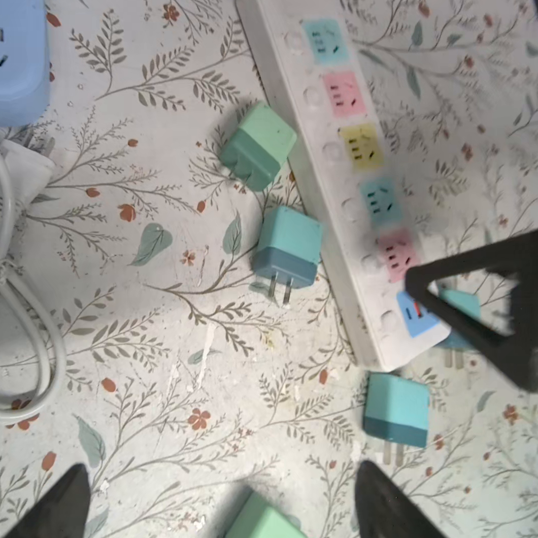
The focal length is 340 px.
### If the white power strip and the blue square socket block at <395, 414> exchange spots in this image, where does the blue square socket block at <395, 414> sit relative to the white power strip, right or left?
left

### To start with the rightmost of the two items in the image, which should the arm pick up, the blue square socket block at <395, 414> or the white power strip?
the blue square socket block

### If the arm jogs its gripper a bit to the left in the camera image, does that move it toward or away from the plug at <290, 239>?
away from

